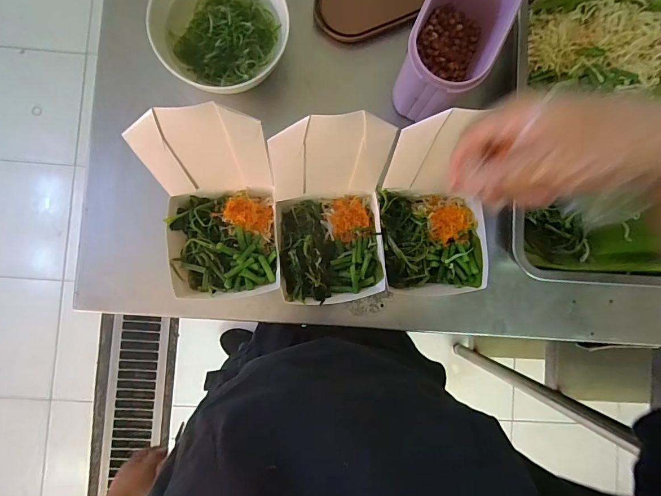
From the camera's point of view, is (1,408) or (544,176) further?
(1,408)

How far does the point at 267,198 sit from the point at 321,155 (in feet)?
0.379

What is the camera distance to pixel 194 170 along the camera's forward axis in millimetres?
397

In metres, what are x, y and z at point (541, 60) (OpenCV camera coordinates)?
(0.278, -0.247, 0.501)

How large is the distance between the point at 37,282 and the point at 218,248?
1162 mm

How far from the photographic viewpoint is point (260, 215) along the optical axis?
0.460m

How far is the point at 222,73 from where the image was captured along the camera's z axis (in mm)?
463

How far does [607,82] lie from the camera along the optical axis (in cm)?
49.6

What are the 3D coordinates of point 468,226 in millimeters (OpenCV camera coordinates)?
(170, -27, 467)

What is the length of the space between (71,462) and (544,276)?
1.571 m

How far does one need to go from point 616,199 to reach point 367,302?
31.4 centimetres

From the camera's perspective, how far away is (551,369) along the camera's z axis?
0.832 m

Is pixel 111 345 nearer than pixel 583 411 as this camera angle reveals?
No

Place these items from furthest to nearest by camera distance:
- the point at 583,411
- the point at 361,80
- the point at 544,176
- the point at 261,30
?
the point at 583,411 → the point at 361,80 → the point at 261,30 → the point at 544,176

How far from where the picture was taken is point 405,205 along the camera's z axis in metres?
0.456

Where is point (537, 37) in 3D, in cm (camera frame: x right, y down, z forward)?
(27.3, -27.8, 50.1)

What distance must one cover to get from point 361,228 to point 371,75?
0.213 m

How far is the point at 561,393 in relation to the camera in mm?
805

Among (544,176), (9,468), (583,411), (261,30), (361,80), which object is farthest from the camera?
(9,468)

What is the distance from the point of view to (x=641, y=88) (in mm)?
504

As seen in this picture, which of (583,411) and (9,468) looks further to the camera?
(9,468)

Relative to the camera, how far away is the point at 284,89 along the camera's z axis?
0.511 metres

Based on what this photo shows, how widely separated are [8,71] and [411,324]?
63.22 inches
